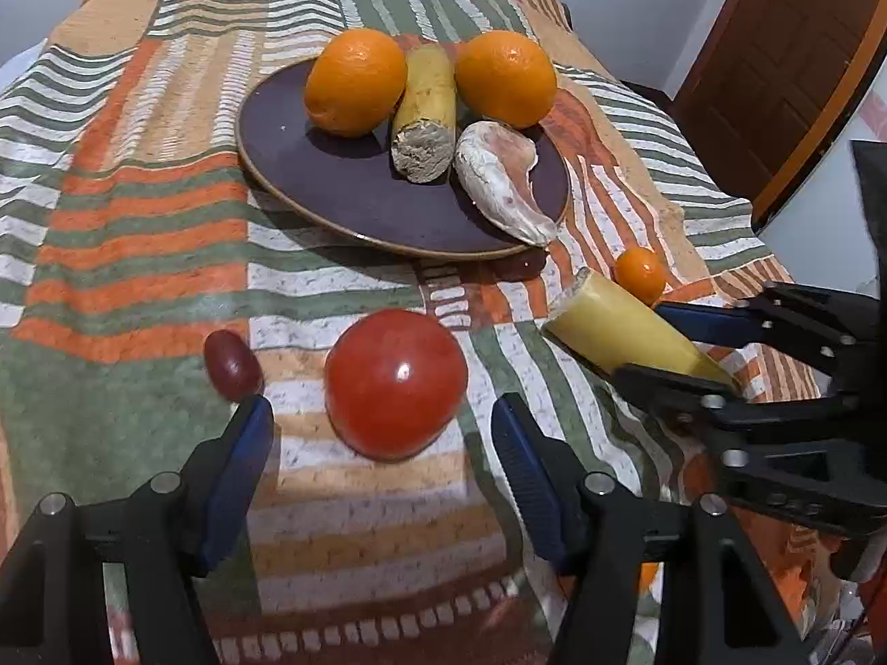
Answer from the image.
From the camera's perspective, is 'to the right of the dark little fruit at column 234, row 370' a wrong description of where the red tomato at column 396, row 370 is? No.
Were the photo reflected across its vertical midline, where would the dark little fruit at column 234, row 370 end up, left or right? Right.
